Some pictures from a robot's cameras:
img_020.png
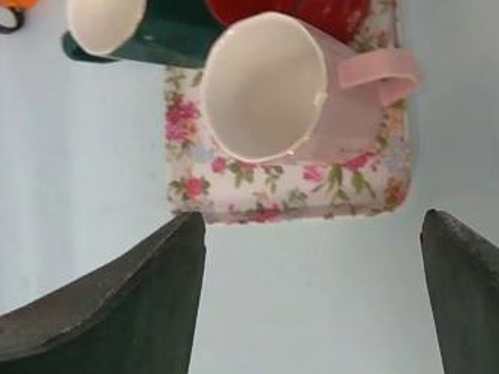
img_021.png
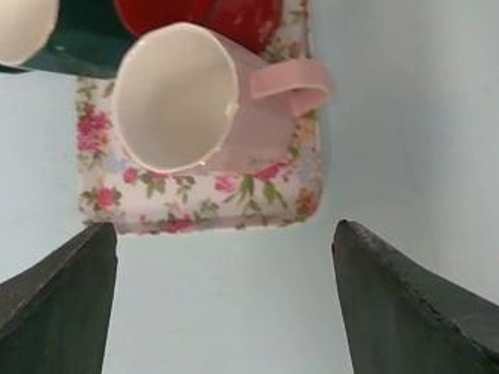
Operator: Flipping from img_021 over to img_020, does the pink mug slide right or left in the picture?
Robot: right
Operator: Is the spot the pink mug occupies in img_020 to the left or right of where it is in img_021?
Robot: right
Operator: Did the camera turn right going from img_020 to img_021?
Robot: yes
